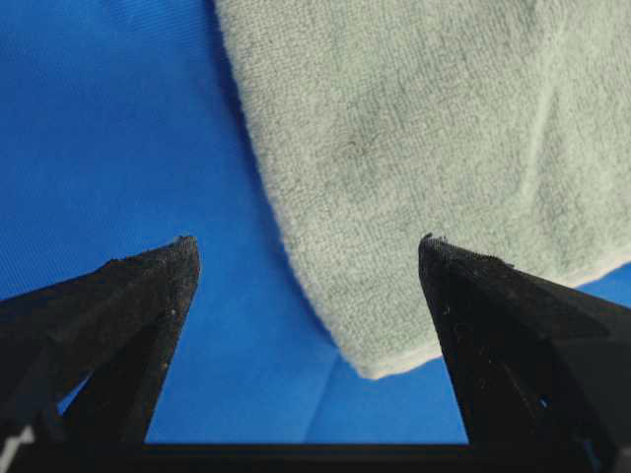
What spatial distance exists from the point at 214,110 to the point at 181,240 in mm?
106

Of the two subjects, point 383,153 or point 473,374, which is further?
point 383,153

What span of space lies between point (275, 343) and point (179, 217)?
0.068m

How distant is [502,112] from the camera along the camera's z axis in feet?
0.795

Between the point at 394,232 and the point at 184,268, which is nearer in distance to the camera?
the point at 184,268

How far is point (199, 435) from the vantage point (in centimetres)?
27.4

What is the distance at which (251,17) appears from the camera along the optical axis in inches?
9.09

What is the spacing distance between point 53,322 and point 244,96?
15.3cm

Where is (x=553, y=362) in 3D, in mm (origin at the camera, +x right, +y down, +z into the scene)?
(36, 19, 91)

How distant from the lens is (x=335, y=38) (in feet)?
0.773

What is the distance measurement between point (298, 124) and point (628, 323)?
0.159m

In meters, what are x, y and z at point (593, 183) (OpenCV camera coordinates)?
(0.117, -0.020, 0.252)

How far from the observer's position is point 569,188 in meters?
0.251

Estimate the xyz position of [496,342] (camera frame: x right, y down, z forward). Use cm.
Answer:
(3.5, 2.0, 11.3)

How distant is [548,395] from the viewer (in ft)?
0.303

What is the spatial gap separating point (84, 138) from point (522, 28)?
0.174m

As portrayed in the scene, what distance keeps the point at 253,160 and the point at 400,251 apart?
0.228ft

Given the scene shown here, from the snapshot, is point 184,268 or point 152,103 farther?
point 152,103

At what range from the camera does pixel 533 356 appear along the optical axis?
9.7 cm

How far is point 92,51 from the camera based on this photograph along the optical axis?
24.0 centimetres

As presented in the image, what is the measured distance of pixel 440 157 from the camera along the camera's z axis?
243 mm
